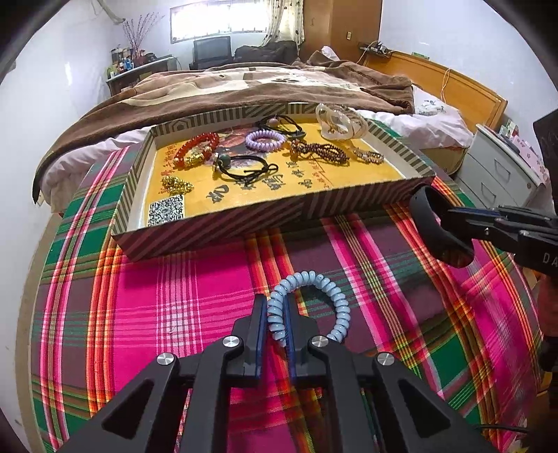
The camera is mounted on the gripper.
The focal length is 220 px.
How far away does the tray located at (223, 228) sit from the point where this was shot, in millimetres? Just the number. 153
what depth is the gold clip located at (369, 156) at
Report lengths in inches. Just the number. 9.9
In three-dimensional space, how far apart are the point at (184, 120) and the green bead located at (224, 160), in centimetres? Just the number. 13.7
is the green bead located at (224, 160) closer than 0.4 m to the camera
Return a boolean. True
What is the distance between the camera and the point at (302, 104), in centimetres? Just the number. 30.2
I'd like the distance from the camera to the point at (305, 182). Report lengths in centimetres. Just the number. 21.0
